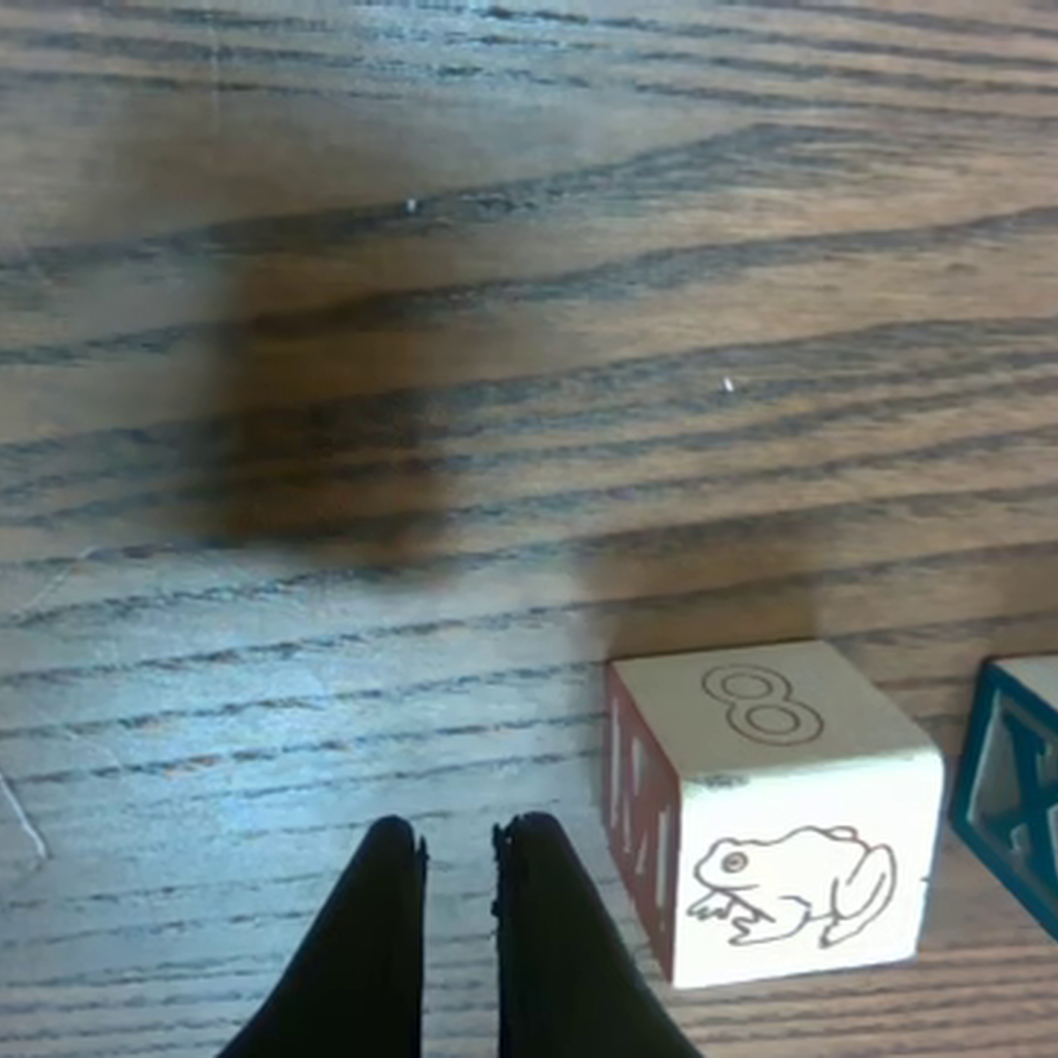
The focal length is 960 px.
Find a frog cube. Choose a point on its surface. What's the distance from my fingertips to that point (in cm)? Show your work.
Where the fingertips would meet: pixel (437, 869), depth ≈ 9.5 cm
Frog cube: pixel (774, 777), depth ≈ 10.4 cm
Ahead = object depth − fingertip depth = 10.4 − 9.5 = 0.9 cm
Right of the fingertips ≈ 3.7 cm
Down from the fingertips ≈ -0.7 cm
Distance = √(ahead² + right² + down²) = √(0.9² + 3.7² + (-0.7)²) = 3.9 cm
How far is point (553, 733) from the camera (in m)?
0.133
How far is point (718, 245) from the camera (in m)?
0.112
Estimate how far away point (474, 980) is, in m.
0.147
